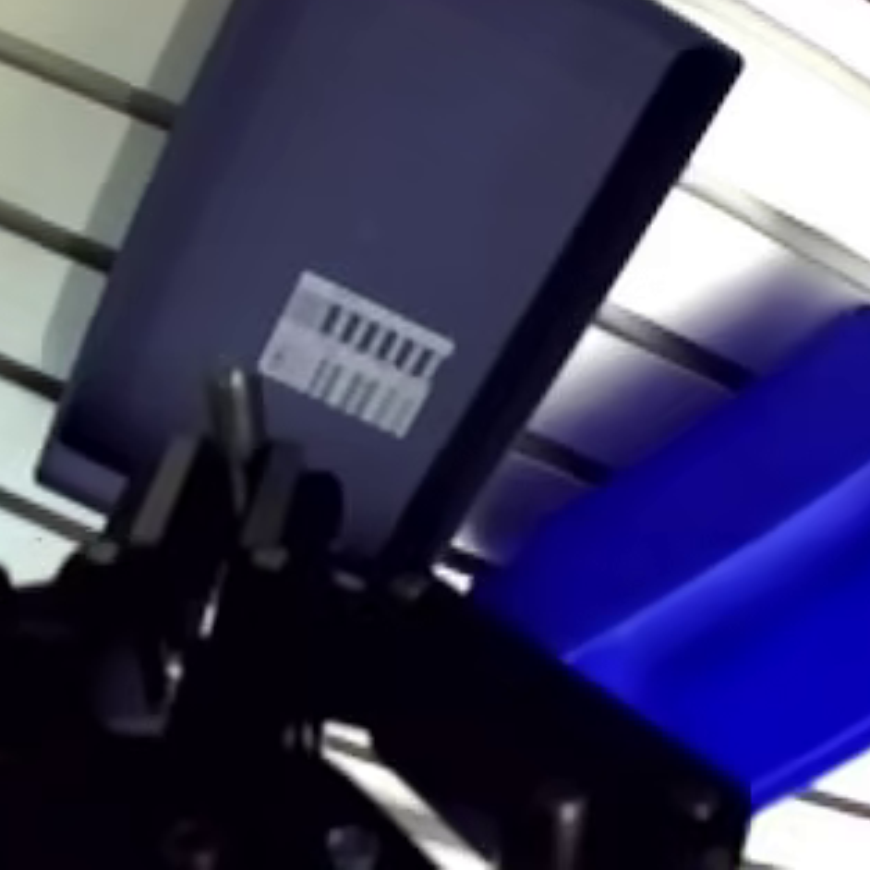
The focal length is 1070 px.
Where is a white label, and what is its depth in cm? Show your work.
Location: (353, 353)
Edges: (281, 320), (427, 393)
Span in the image = √((427 - 281)² + (393 - 320)²) = 163 px
Actual span ≈ 5.0 cm
Distance = focal length · actual span / span in the image = 1070 · 5.0 / 163 = 32.8 cm
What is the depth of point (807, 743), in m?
0.316
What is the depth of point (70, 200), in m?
0.307
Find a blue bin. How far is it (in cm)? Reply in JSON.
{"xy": [804, 572], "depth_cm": 36.3}
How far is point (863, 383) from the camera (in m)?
0.288
